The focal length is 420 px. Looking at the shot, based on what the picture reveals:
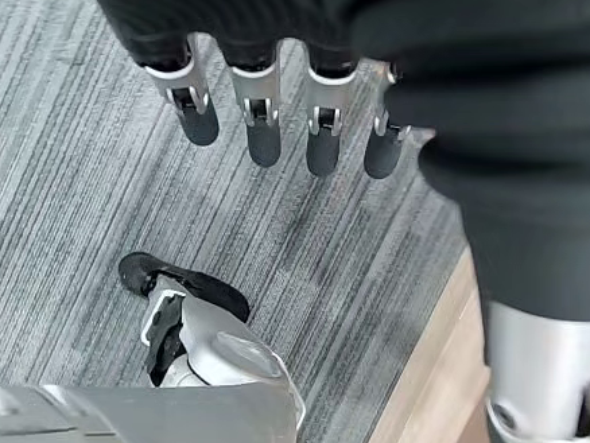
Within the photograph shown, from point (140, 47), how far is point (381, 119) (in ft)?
0.24

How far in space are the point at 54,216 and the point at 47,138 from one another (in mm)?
94

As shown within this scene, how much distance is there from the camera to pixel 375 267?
0.65 metres

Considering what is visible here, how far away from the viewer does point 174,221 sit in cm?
57.1

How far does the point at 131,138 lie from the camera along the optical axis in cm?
55.4

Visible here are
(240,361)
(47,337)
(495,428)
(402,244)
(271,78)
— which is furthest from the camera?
(402,244)

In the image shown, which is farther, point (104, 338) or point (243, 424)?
point (104, 338)

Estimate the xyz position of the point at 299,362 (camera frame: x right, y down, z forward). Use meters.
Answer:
(0.007, 0.218, 0.628)

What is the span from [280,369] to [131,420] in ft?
0.63

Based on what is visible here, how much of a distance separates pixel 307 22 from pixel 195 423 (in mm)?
146

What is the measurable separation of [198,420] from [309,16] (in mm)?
150

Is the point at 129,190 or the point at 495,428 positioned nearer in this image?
the point at 495,428

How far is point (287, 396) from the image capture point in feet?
0.90

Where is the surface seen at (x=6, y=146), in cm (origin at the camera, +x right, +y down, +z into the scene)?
(-34.5, -8.8, 52.1)

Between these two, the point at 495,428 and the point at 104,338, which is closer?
the point at 495,428

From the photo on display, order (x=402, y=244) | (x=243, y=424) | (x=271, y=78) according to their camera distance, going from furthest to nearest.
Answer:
(x=402, y=244) → (x=243, y=424) → (x=271, y=78)

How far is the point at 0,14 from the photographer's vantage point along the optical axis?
0.51 metres

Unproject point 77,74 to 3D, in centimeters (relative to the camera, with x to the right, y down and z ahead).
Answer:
(-26.2, -17.4, 53.7)

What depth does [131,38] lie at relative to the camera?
0.10 metres

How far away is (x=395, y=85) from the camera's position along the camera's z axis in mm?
65

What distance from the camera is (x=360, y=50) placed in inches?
2.57

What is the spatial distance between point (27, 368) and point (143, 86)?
0.39 meters

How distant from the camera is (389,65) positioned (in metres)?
0.07
